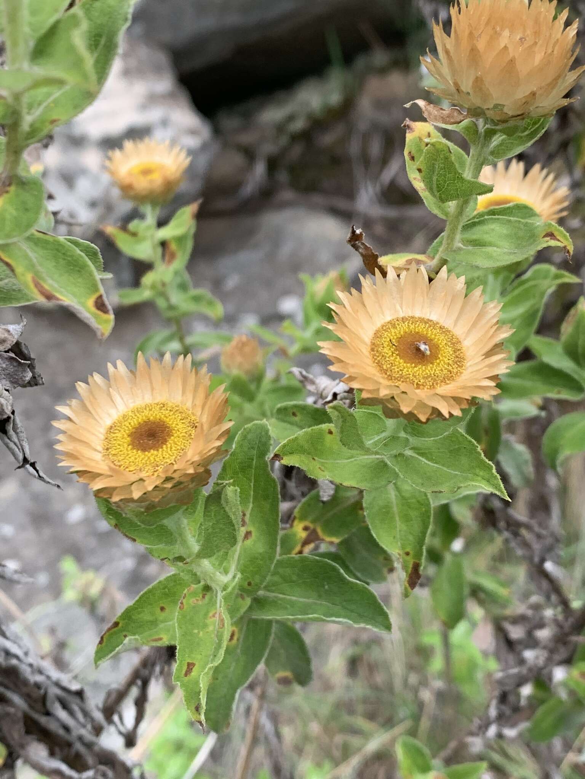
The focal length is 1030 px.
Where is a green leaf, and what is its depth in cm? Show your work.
Pixel: (254, 502)
Edges: (250, 425), (259, 588)
Span in the image = √((259 − 250)² + (588 − 425)²) = 163 px
True span ≈ 3.6 cm
Depth = focal length × true span ÷ span in the image = 1030 × 3.6 ÷ 163 = 22.7 cm
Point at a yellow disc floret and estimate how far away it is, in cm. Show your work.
Pixel: (417, 352)
Edges: (370, 341), (465, 364)
Span in the image = √((465 − 370)² + (364 − 341)²) = 98 px
True span ≈ 2.0 cm
Depth = focal length × true span ÷ span in the image = 1030 × 2.0 ÷ 98 = 21.0 cm
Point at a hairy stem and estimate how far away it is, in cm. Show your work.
Pixel: (464, 202)
Edges: (437, 271), (480, 120)
Span in the image = √((480 − 437)² + (271 − 120)²) = 157 px
True span ≈ 3.2 cm
Depth = focal length × true span ÷ span in the image = 1030 × 3.2 ÷ 157 = 21.0 cm
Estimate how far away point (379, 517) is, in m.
0.22
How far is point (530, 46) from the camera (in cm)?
19.3
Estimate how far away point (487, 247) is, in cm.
21.5
